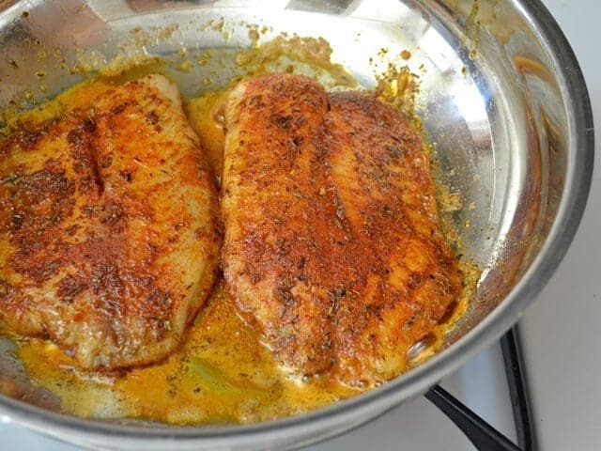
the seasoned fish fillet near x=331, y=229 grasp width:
3.6 in
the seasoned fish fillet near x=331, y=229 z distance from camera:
15.7 in
